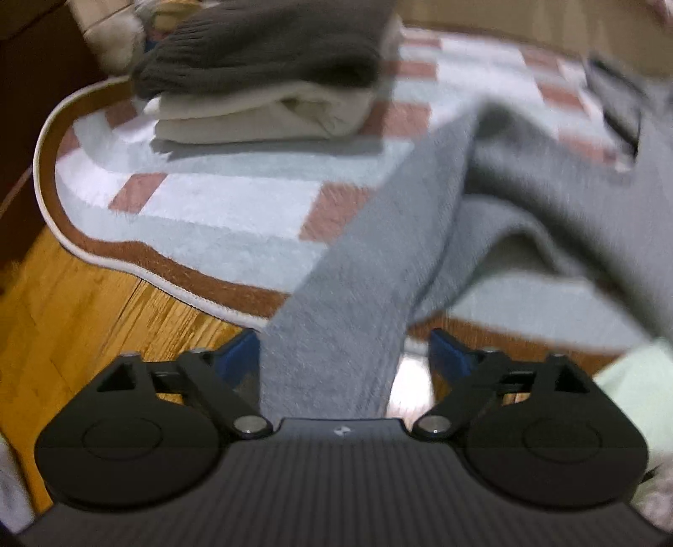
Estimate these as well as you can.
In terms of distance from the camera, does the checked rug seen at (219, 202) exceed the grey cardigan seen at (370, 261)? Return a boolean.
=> true
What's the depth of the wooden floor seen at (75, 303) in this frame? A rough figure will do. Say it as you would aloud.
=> nineteen centimetres
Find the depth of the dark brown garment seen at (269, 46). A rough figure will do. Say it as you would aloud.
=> nineteen centimetres
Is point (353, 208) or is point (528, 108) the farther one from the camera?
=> point (528, 108)
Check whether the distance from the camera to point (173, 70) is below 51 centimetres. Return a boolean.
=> true
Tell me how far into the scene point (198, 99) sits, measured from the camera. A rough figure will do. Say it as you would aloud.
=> twenty-three centimetres
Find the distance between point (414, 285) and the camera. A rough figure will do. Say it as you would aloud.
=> fifteen centimetres
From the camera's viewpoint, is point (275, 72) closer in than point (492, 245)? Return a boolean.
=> false
